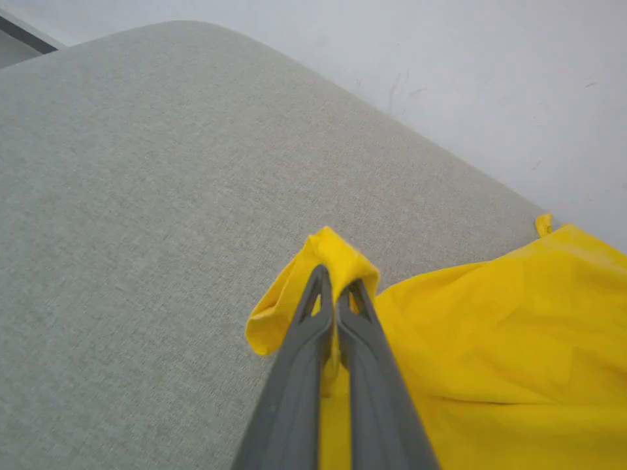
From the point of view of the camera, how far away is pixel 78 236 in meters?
0.20

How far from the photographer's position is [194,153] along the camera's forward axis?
0.836 feet

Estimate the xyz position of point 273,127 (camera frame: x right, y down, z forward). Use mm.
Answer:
(-37, -99, 301)

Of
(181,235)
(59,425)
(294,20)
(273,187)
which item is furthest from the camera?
(294,20)

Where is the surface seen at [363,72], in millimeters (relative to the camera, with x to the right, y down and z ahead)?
(83, -273, 530)

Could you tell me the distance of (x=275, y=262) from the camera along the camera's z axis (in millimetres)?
213

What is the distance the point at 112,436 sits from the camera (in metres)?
0.15

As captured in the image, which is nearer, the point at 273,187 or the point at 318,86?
the point at 273,187

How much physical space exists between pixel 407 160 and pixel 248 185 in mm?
179

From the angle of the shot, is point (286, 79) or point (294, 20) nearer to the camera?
point (286, 79)

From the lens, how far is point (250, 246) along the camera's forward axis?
0.710ft

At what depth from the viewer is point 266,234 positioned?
225 mm

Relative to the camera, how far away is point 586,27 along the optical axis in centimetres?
35.0

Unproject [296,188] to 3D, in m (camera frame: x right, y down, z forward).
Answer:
(-0.013, -0.036, 0.257)

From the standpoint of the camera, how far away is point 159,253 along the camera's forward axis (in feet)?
0.66

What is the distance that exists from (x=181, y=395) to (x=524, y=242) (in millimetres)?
318

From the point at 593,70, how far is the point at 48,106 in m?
0.59

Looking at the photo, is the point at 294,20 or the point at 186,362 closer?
the point at 186,362

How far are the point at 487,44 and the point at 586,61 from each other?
128 mm

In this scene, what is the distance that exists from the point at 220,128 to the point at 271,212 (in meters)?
0.10

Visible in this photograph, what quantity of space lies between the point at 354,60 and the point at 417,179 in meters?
0.32

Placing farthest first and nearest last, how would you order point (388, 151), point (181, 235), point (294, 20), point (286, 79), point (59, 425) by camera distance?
point (294, 20), point (286, 79), point (388, 151), point (181, 235), point (59, 425)

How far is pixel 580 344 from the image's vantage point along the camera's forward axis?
0.720 feet
